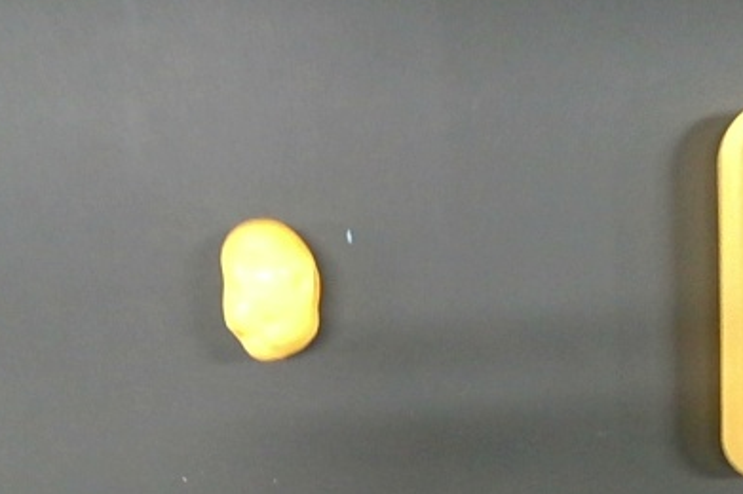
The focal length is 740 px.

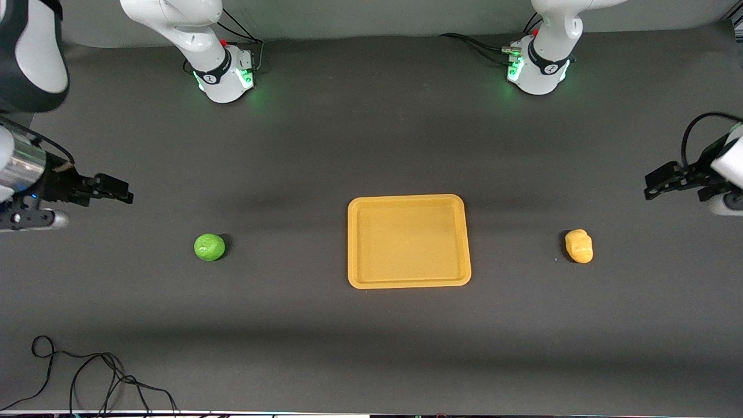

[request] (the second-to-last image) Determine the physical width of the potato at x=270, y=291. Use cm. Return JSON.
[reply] {"estimate_cm": 6.7}
